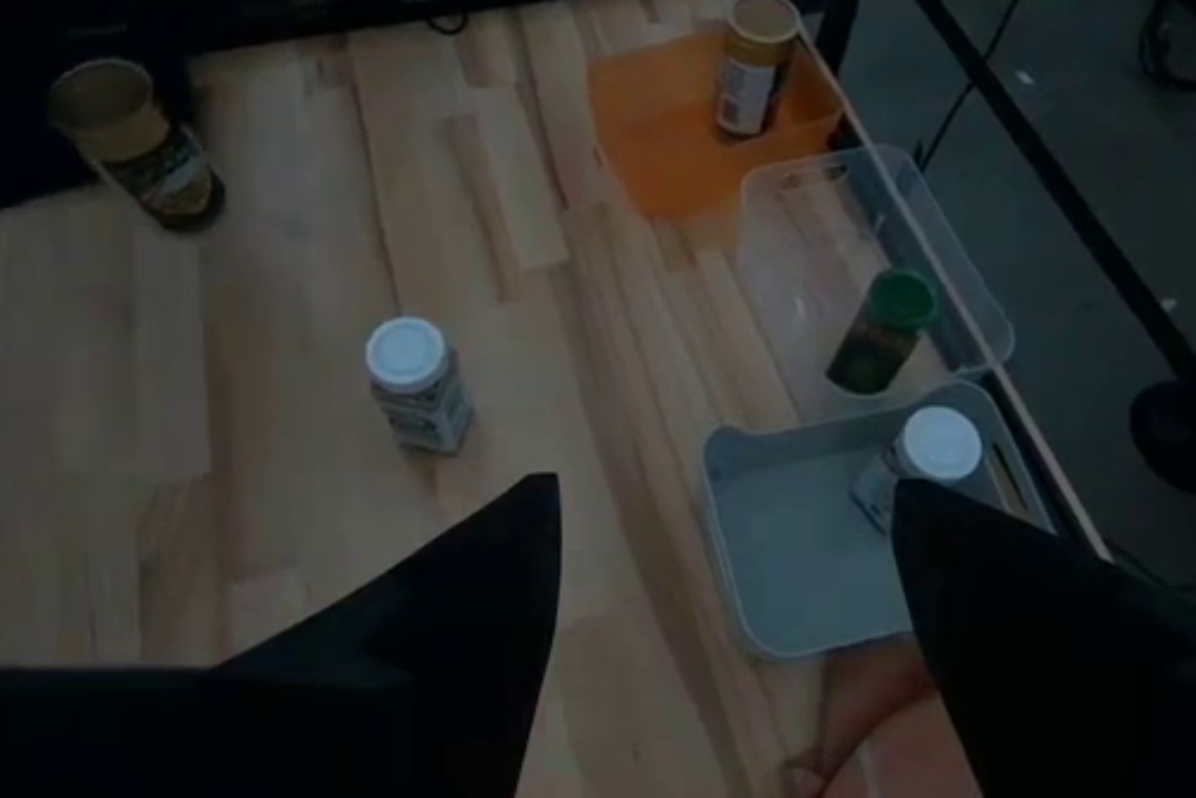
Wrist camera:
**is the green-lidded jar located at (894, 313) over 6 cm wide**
No.

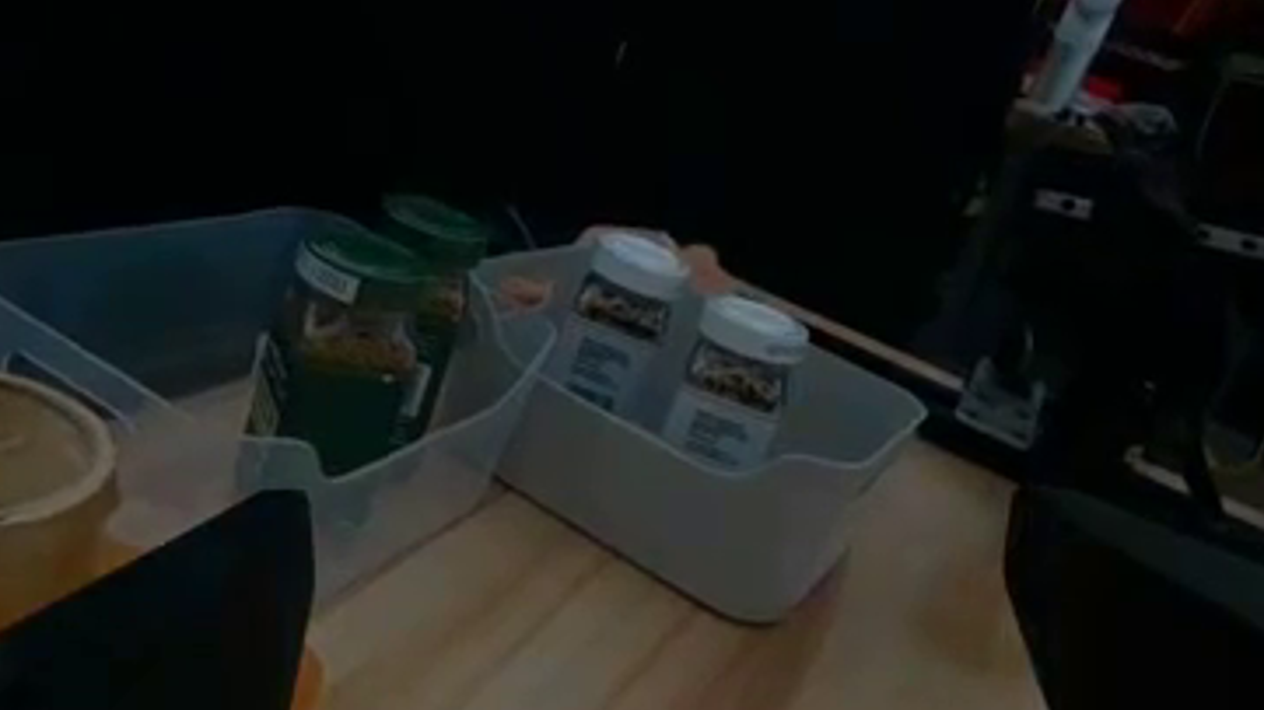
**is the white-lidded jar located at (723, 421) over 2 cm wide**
Yes.

